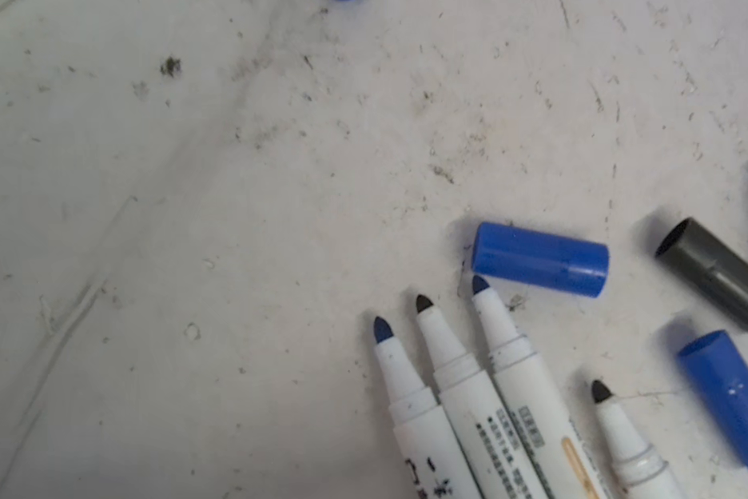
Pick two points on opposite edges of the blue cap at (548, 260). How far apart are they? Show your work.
Real size ≈ 3.5 cm
Opposite edges: (473, 246), (607, 272)
Size in pixels = √((607 − 473)² + (272 − 246)²) = 136 px
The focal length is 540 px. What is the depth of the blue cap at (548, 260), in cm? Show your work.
Distance from the camera = focal length × real size ÷ size in pixels = 540 × 3.5 ÷ 136 = 13.9 cm
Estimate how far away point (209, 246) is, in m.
0.146
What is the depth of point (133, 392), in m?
0.138
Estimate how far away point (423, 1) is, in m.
0.165
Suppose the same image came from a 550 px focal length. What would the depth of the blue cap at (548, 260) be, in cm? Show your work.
Distance from the camera = focal length × real size ÷ size in pixels = 550 × 3.5 ÷ 136 = 14.2 cm
